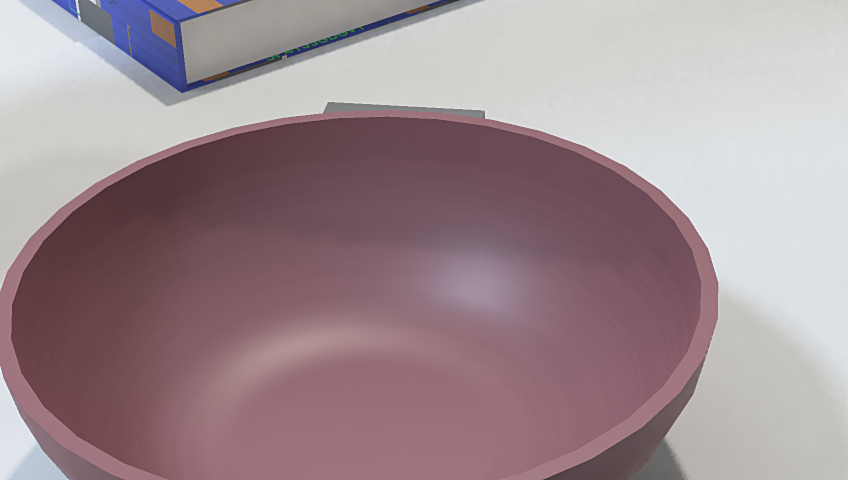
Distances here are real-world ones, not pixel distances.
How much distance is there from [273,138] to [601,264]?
7.4 centimetres

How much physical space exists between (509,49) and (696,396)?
16.4 centimetres

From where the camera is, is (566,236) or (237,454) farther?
(566,236)

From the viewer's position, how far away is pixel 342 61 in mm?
467

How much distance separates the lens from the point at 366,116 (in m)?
0.351

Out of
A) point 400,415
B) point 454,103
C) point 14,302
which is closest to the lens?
point 14,302

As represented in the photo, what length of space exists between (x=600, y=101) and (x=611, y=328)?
12.9 cm

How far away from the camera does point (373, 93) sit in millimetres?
450

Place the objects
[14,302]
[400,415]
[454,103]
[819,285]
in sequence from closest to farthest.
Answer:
[14,302], [400,415], [819,285], [454,103]

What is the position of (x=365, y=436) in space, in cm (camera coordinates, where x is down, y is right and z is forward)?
(3.8, -1.1, 32.0)

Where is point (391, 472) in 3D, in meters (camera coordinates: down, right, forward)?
(0.043, -0.006, 0.310)

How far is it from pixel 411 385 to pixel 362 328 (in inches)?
0.85

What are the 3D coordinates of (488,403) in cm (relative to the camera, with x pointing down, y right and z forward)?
(3.2, 1.3, 32.7)

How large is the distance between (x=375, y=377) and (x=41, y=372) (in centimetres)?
6.9

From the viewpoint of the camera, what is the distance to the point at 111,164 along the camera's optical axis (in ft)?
1.381

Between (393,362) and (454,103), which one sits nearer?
(393,362)

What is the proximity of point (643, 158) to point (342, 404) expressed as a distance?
12.4 centimetres

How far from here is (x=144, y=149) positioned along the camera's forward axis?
16.82 inches

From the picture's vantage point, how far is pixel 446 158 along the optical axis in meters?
0.352

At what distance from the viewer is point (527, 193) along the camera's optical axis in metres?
0.346

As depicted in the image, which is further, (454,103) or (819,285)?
(454,103)

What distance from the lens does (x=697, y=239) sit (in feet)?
1.007

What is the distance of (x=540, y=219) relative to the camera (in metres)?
0.344
